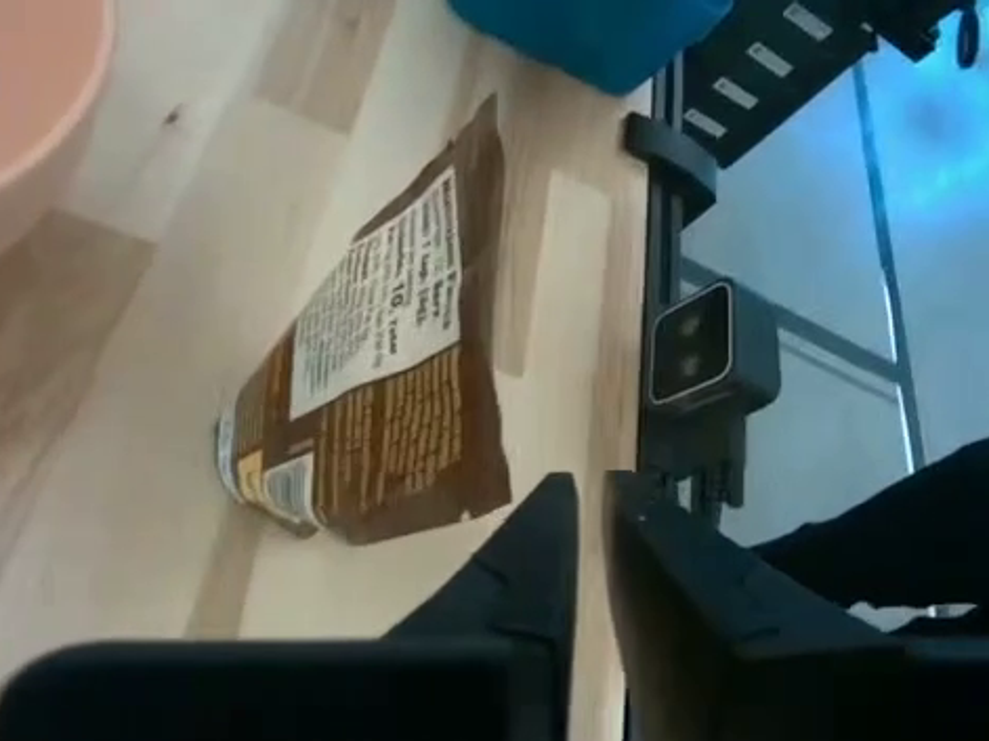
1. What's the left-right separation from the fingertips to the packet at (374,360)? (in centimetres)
Left by 4.4 cm
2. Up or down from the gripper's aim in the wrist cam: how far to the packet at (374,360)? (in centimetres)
Up by 1.1 cm
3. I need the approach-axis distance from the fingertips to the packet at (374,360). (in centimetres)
4.0 cm
